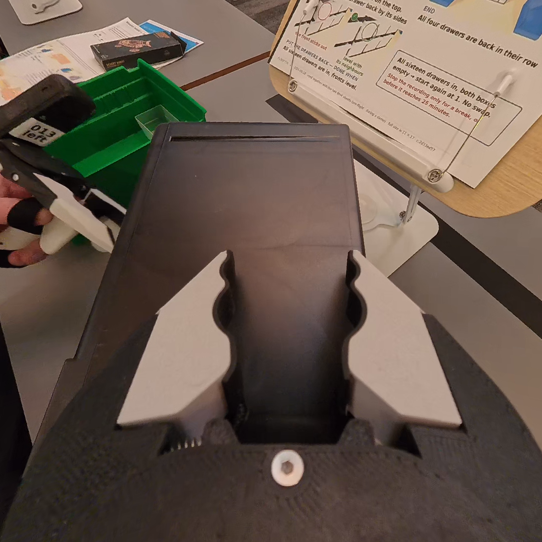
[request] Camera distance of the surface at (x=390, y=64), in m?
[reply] 0.266
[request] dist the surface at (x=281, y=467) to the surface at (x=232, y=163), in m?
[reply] 0.197
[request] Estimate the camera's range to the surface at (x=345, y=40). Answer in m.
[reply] 0.290
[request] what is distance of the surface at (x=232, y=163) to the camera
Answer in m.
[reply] 0.207
